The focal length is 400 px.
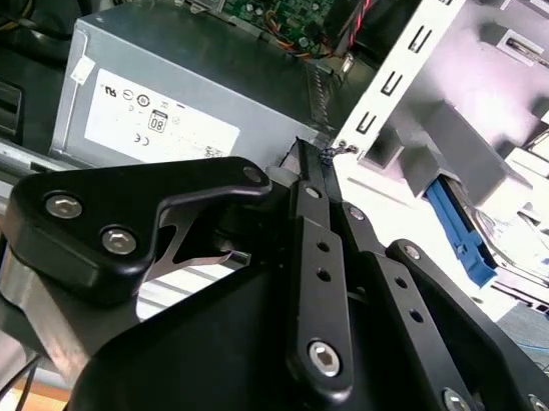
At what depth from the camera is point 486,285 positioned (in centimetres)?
25.7

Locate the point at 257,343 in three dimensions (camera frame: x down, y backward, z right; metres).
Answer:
(0.025, -0.071, -0.003)

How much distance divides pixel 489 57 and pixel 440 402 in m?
0.344

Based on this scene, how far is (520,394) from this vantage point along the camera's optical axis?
7.8 cm

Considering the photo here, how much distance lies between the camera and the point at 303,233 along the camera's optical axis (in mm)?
95

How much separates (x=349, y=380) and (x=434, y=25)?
156 mm

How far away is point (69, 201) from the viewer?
7.7cm

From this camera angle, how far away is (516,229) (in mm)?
328

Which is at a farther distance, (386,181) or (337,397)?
(386,181)

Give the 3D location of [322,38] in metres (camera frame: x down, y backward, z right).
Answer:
(-0.098, -0.227, 0.028)

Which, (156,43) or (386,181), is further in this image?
(386,181)

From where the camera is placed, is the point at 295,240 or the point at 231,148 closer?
the point at 295,240

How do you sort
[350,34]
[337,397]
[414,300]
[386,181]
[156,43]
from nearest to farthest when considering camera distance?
[337,397] < [414,300] < [350,34] < [156,43] < [386,181]

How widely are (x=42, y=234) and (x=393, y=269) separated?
76mm

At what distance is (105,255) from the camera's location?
0.070m

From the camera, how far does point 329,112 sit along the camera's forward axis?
0.245m

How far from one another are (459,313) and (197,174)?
0.075 meters

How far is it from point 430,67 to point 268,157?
0.662 feet

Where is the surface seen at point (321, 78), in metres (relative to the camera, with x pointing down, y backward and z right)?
(-0.099, -0.306, 0.036)

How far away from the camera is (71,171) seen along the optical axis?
0.084m

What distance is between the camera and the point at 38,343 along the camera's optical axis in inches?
3.30

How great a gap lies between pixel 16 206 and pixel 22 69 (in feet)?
1.034

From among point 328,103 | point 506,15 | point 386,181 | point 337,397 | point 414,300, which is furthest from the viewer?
point 386,181
